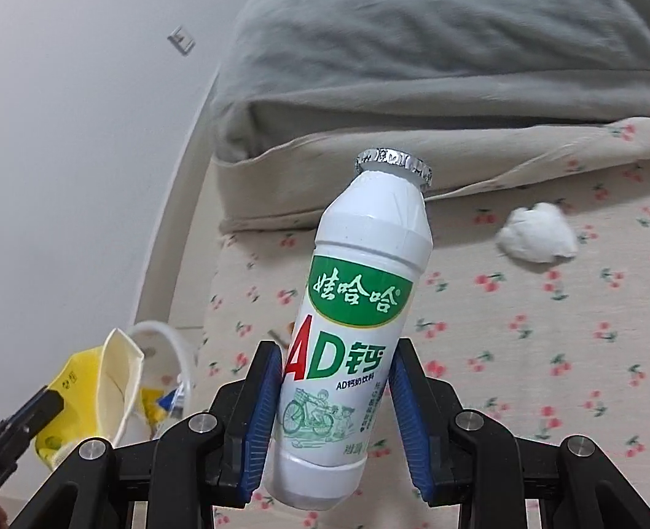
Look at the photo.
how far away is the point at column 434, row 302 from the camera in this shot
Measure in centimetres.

Close to 22.7 centimetres.

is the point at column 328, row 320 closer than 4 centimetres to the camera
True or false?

false

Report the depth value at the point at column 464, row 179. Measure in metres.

That's 0.208 metres.

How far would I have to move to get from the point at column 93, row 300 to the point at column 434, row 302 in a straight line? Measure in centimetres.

Just about 74.6 centimetres.

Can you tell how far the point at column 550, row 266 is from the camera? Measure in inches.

The camera is 7.7 inches from the point at column 550, row 266.

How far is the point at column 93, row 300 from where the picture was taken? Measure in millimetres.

Its depth is about 707 millimetres.

